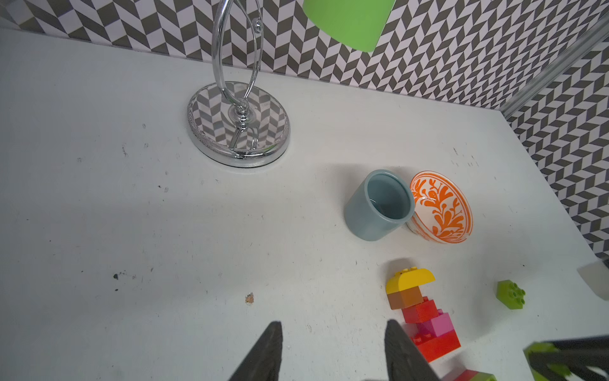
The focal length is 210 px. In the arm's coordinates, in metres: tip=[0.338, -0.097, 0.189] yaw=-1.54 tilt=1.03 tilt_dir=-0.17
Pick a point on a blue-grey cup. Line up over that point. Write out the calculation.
Blue-grey cup: pixel (379, 217)
Spot straight below the gripper: (275, 333)
Offset right in the picture ≈ 0.106 m
Offset up in the picture ≈ 0.115 m
Picture right, in the arm's axes = (cos(yaw), sin(yaw)) = (cos(-1.54), sin(-1.54)) = (0.031, -1.000)
Picture up, in the arm's axes = (-sin(yaw), cos(yaw)) = (1.000, 0.031)
Move = offset right × picture right + offset up × picture up = 0.106 × (0.031, -1.000) + 0.115 × (1.000, 0.031) = (0.118, -0.102) m
Target = tip + move = (0.338, -0.097) + (0.118, -0.102) = (0.456, -0.199) m
Distance to move = √(0.118² + (-0.102)²) = 0.156 m
Lined up to begin with (within 0.02 m)? 0.156 ≥ 0.02, so no
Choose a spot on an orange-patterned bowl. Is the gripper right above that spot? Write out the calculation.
Orange-patterned bowl: pixel (441, 221)
Spot straight below the gripper: (275, 333)
Offset right in the picture ≈ 0.260 m
Offset up in the picture ≈ 0.156 m
Picture right, in the arm's axes = (cos(yaw), sin(yaw)) = (cos(-1.54), sin(-1.54)) = (0.031, -1.000)
Picture up, in the arm's axes = (-sin(yaw), cos(yaw)) = (1.000, 0.031)
Move = offset right × picture right + offset up × picture up = 0.260 × (0.031, -1.000) + 0.156 × (1.000, 0.031) = (0.164, -0.255) m
Target = tip + move = (0.338, -0.097) + (0.164, -0.255) = (0.502, -0.352) m
Distance to move = √(0.164² + (-0.255)²) = 0.303 m
Lined up (within 0.02 m)? 0.303 ≥ 0.02, so no
